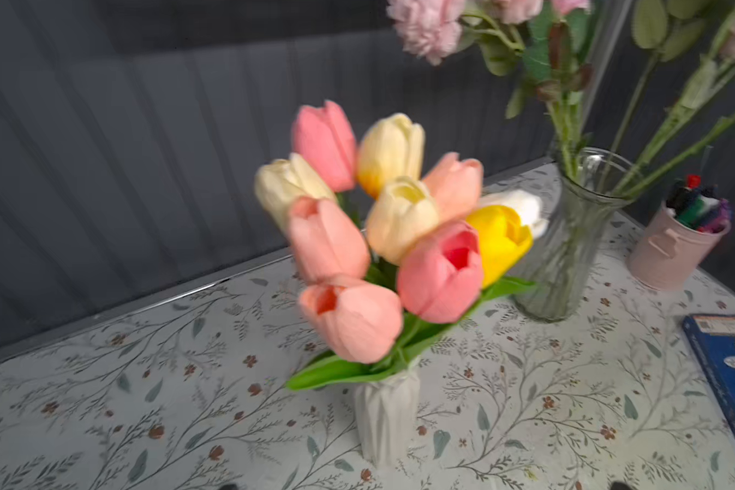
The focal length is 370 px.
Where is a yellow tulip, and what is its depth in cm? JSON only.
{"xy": [394, 142], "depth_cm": 18.4}
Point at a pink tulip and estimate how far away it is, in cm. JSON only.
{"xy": [353, 310], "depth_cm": 14.1}
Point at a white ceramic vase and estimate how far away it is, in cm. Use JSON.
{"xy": [386, 399], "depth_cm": 29.0}
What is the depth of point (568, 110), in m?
0.350
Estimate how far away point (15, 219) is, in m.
0.400
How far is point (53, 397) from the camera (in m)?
0.422
